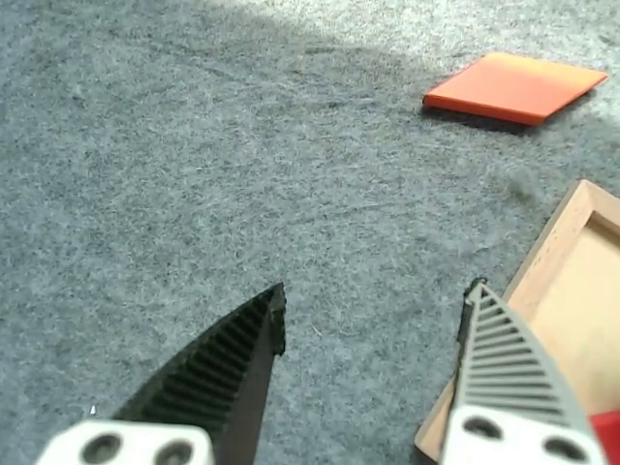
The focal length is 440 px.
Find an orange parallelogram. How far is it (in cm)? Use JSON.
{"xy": [514, 86], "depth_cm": 17.7}
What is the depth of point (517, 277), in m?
0.172
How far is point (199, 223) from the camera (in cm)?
18.0
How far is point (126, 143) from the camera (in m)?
0.186
